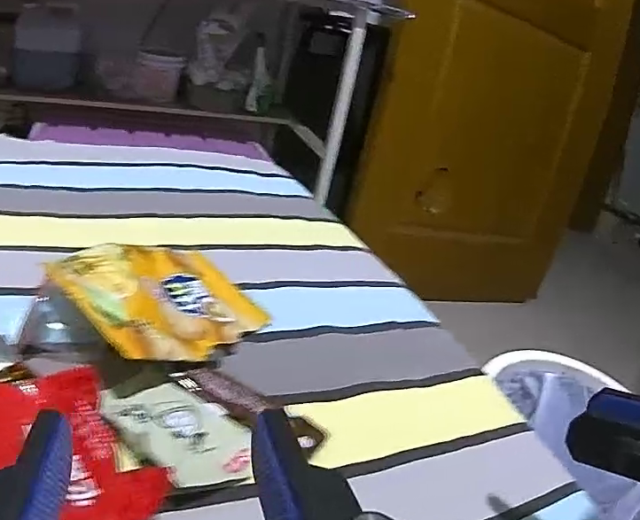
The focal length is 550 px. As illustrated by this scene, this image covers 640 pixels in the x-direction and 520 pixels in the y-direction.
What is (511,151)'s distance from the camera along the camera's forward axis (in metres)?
1.40

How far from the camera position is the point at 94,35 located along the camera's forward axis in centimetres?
118.5

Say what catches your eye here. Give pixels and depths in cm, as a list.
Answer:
- yellow chip bag [163,299]: 28.2 cm
- crumpled red foil wrapper [101,459]: 18.4 cm

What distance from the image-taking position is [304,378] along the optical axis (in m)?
0.29

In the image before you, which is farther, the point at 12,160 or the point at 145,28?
the point at 145,28

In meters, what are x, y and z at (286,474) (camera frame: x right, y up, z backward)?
(-0.005, -0.039, -0.094)

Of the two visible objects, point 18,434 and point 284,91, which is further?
point 284,91

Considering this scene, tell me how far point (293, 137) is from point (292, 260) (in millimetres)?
1013

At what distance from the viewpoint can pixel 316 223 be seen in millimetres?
476

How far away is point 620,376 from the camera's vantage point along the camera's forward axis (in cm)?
154.0

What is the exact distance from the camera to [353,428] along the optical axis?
0.877 ft

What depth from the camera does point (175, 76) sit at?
1.20 m

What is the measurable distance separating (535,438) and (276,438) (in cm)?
25.4

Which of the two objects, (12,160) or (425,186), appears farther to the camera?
(425,186)

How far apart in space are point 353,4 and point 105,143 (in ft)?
1.94

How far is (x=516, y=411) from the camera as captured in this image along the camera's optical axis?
0.32 m

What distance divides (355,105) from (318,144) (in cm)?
21.0

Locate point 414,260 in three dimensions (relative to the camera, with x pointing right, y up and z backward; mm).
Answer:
(254, -1, -1442)
